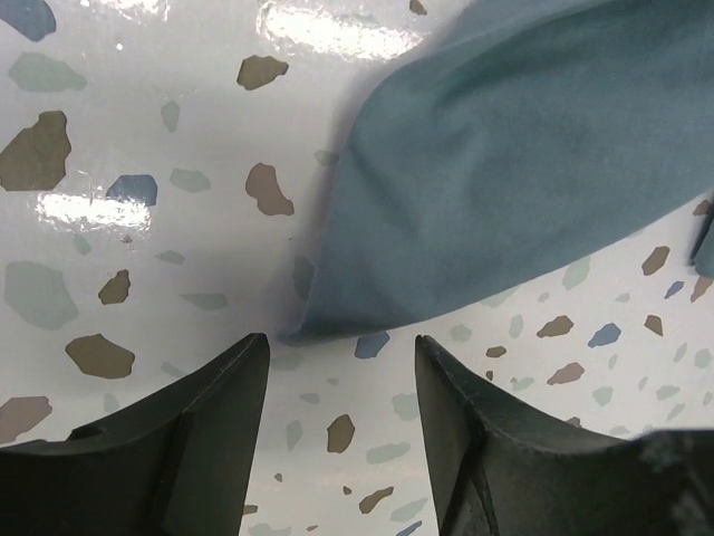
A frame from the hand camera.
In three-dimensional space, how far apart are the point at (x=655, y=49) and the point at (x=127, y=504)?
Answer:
0.206m
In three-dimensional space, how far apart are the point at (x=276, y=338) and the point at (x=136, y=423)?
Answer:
0.086m
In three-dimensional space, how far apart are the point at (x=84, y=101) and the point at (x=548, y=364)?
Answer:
0.209m
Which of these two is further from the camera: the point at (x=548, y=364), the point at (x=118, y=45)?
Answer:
the point at (x=548, y=364)
